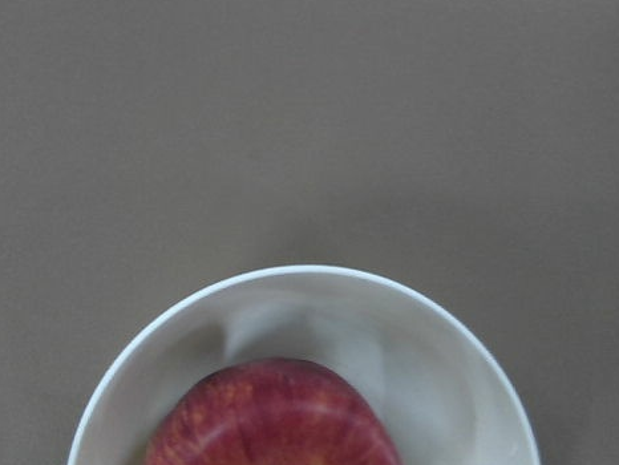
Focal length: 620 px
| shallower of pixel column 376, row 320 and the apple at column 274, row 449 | apple at column 274, row 449 |
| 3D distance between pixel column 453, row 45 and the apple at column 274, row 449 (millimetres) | 139 |
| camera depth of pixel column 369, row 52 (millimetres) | 204 |
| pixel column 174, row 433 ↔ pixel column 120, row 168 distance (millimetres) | 87 |
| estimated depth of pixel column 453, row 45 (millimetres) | 206 |
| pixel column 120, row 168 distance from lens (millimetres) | 199 |
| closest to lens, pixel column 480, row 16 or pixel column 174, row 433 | pixel column 174, row 433 |
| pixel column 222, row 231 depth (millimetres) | 201 |
